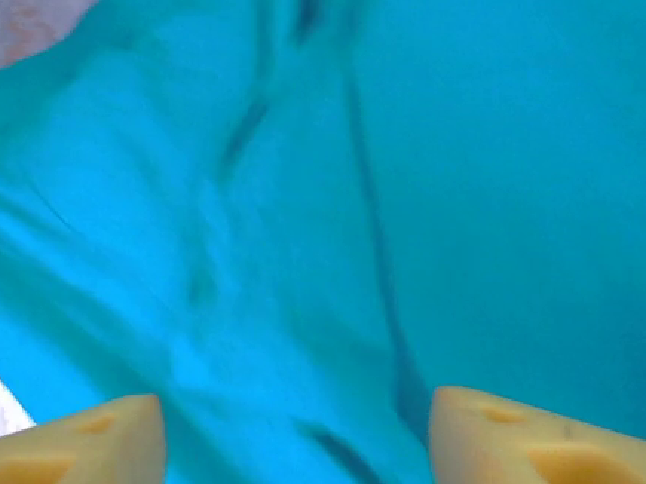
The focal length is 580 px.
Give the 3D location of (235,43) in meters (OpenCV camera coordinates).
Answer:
(-0.033, -0.074, 0.209)

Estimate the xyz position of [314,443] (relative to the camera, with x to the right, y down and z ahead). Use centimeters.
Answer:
(-0.3, 6.5, 19.4)

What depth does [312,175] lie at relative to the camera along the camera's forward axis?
0.203m

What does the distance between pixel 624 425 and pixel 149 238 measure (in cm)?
16.8

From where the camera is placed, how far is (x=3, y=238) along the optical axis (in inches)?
7.80

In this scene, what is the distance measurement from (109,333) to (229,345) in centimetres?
4.1

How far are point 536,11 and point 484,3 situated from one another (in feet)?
0.062

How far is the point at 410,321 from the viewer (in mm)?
198

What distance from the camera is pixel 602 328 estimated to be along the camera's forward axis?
19.7 cm

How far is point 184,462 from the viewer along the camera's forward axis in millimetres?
192

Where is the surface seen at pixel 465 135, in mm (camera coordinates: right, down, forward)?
(49, -37, 201)

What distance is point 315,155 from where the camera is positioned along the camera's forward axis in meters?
0.203

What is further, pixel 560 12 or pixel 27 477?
pixel 560 12

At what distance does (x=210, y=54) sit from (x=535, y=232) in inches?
5.17

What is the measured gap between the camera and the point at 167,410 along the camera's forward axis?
7.59 inches

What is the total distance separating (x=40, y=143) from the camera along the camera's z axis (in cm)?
20.2

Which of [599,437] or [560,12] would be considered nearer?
[599,437]

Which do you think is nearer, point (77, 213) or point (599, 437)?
point (599, 437)

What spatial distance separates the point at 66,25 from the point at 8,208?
74 millimetres

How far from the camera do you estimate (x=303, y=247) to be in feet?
0.659
